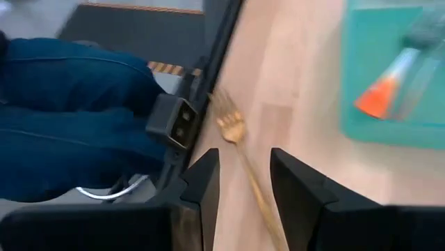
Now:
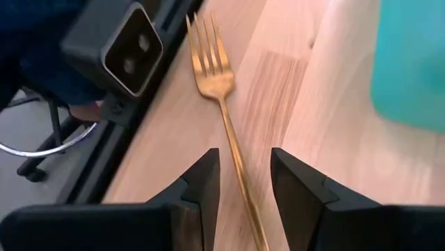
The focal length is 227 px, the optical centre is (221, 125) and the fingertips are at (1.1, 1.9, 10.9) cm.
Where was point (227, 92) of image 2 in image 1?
[241, 136]
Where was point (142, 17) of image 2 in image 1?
[183, 103]
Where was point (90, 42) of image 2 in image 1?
[159, 125]
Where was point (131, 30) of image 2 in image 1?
[179, 112]
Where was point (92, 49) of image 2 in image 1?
[161, 128]
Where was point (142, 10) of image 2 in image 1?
[183, 100]
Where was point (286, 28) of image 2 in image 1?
[275, 87]
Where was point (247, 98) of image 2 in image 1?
[255, 138]
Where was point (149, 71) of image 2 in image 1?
[190, 129]
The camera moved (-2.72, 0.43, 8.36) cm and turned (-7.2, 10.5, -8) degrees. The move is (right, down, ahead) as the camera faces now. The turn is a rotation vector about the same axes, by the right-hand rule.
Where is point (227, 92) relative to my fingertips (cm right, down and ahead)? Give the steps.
Match in image 1: (241, 136)
Lens distortion: small
With the camera's turn undone = (241, 136) rotated by (7.2, -10.5, 8) degrees = (200, 107)
Shift in x = 200 - 227 = -27 px
Pixels from centre = 200 - 221 = -21 px
Depth = (focal length × move right - pixels from centre × move ahead) / shift = (227 × (-2.72) - (-21) × 8.36) / (-27) = (-617.44 - (-175.56)) / (-27) = -441.88 / (-27) = 16.4 cm
Right of the camera = (x - centre x) × depth / focal length = (227 - 221) × 16.4 / 227 = 0.4 cm
Down from the camera = (y - centre y) × depth / focal length = (92 - 125) × 16.4 / 227 = -2.4 cm
Offset = (right, down, depth) - fingertips = (0.4, -2.4, 16.4) - (1.1, 1.9, 10.9) = (-0.7, -4.3, 5.5) cm
Is that point where the fingertips would close? no
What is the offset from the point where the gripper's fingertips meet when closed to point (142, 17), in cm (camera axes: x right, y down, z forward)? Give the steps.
Match in image 1: (183, 103)
Lens distortion: small
With the camera's turn undone = (183, 103) rotated by (7.2, -10.5, 8) degrees = (143, 63)
Shift in y = 63 - 17 = 46 px
Pixels from centre = 63 - 125 = -62 px
Depth = (focal length × move down - pixels from centre × move ahead) / shift = (227 × 0.43 - (-62) × 8.36) / 46 = (97.61 - (-518.32)) / 46 = 615.93 / 46 = 13.4 cm
Right of the camera = (x - centre x) × depth / focal length = (142 - 221) × 13.4 / 227 = -4.7 cm
Down from the camera = (y - centre y) × depth / focal length = (17 - 125) × 13.4 / 227 = -6.4 cm
Offset = (right, down, depth) - fingertips = (-4.7, -6.4, 13.4) - (1.1, 1.9, 10.9) = (-5.8, -8.3, 2.5) cm
Is that point where the fingertips would close? no
